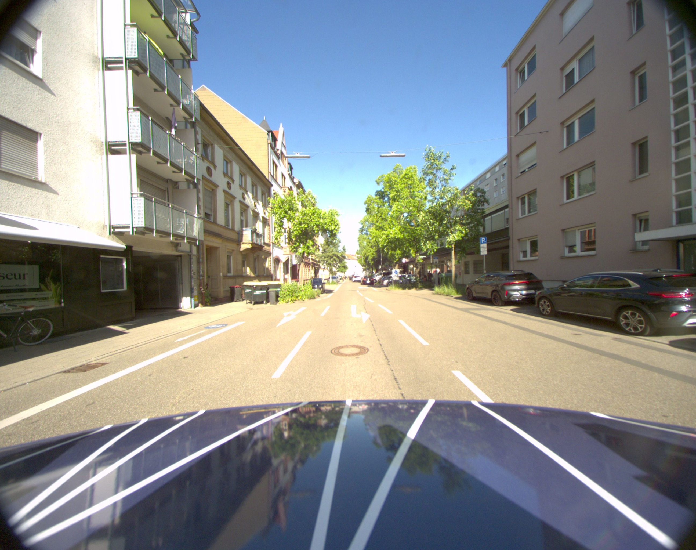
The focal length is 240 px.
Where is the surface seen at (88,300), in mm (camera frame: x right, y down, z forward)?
(-8146, 717, 7623)

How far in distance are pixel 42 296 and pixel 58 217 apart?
2.39m

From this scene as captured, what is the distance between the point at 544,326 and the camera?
7.48m

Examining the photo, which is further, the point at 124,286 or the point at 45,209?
the point at 124,286

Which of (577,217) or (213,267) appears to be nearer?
(577,217)

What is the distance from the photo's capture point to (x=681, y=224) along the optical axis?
27.4 ft

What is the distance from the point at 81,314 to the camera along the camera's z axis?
7.38 meters

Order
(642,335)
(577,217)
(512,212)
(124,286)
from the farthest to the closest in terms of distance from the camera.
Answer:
(512,212)
(577,217)
(124,286)
(642,335)

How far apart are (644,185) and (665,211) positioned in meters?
1.21

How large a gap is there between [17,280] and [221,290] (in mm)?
9212

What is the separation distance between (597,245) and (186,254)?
62.8 ft

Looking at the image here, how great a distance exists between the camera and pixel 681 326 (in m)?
5.01

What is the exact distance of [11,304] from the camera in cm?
714

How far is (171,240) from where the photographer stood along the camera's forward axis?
9653 millimetres

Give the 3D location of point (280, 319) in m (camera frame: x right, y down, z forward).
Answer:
(-2.82, 1.70, 10.04)

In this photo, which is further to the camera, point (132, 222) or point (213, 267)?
point (213, 267)

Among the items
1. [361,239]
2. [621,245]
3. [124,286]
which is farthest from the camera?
[361,239]

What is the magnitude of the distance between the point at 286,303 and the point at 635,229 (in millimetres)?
16453

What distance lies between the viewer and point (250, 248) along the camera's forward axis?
58.0ft

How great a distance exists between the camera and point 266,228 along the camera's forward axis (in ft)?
78.7

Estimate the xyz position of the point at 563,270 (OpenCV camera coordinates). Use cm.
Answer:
(1107, -36, 1264)

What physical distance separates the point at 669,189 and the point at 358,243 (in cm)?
5928

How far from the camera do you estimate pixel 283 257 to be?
29298mm
